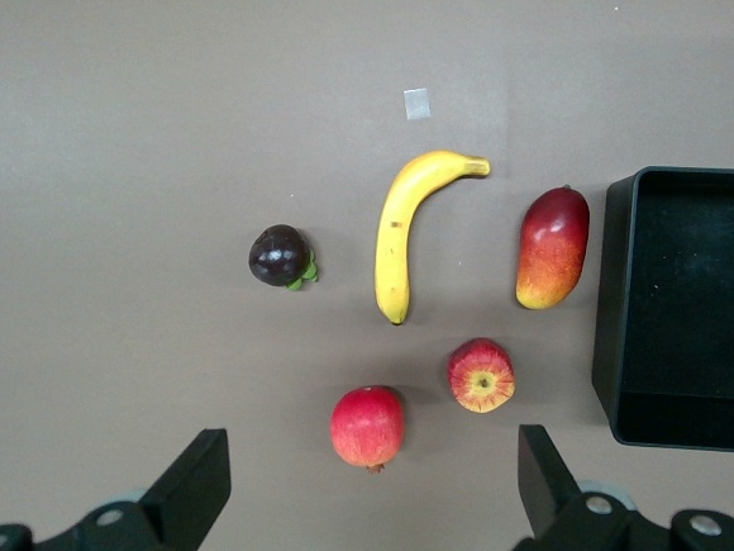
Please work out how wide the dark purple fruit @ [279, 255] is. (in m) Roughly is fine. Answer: 0.06 m.
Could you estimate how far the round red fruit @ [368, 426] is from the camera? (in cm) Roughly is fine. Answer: 48 cm.
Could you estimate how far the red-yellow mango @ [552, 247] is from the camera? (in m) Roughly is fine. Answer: 0.45 m.
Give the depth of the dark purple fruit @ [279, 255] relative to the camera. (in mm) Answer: 475 mm.
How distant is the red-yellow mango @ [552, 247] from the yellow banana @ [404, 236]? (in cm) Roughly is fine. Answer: 14 cm.
